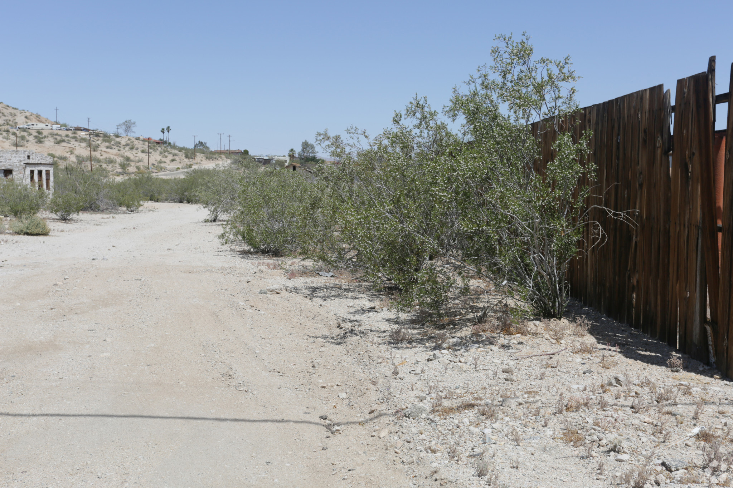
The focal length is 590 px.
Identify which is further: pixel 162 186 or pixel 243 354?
pixel 162 186

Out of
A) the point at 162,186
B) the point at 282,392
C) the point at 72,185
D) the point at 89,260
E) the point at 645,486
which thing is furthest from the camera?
the point at 162,186

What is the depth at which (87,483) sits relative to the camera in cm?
333

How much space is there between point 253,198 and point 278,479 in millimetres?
11292

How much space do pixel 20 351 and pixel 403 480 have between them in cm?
437

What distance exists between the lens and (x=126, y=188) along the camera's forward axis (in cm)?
3488

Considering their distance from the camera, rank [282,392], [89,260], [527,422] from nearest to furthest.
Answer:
[527,422] < [282,392] < [89,260]

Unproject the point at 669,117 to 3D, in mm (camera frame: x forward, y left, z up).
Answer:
(5266, -2723, 1137)

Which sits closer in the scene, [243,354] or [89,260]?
[243,354]

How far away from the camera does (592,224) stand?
6.90 meters

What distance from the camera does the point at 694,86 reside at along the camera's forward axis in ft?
16.0

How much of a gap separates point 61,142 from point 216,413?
80262mm

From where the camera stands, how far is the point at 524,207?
5984mm

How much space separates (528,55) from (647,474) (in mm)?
4994

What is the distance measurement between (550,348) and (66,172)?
32.7m

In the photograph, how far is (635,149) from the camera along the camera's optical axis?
5867 mm

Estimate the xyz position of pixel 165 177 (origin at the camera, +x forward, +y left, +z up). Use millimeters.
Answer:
(62500, 21424, 7148)

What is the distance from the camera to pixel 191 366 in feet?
18.4

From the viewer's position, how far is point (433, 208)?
7.90 metres

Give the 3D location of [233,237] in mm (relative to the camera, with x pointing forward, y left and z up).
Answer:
(18906, 4307, 208)

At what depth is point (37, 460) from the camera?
141 inches

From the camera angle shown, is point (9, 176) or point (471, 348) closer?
point (471, 348)

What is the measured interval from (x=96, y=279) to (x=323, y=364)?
5.86m
